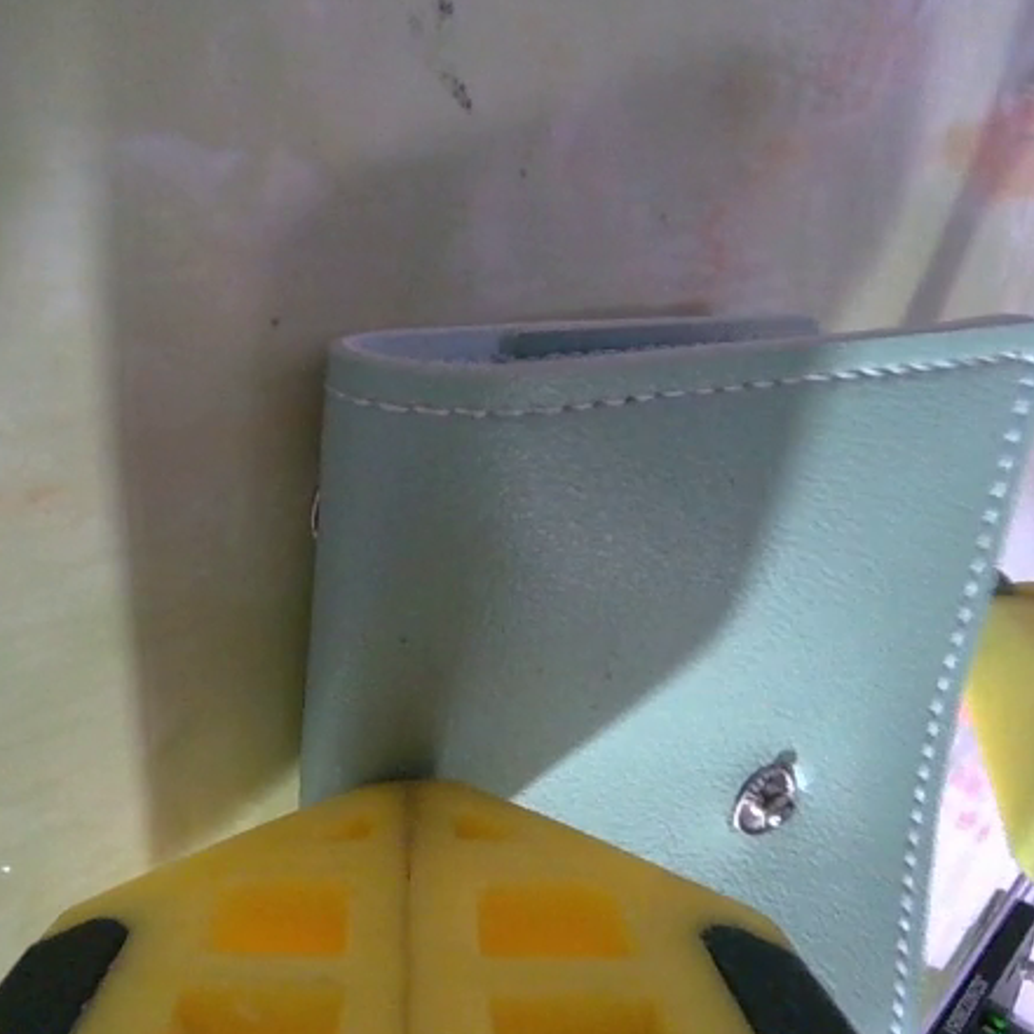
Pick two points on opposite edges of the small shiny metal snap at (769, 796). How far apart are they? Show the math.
Physical span ≈ 1.1 cm
Opposite edges: (734, 824), (799, 773)
Span in the image = √((799 - 734)² + (824 - 773)²) = 83 px
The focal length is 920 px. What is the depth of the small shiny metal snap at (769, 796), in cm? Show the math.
Distance from the camera = focal length × physical span / span in the image = 920 × 1.1 / 83 = 12.2 cm
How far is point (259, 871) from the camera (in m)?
0.07
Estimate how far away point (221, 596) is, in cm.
8.1
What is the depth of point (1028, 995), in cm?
47.4
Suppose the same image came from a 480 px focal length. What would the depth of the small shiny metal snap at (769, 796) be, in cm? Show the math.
Distance from the camera = focal length × physical span / span in the image = 480 × 1.1 / 83 = 6.4 cm
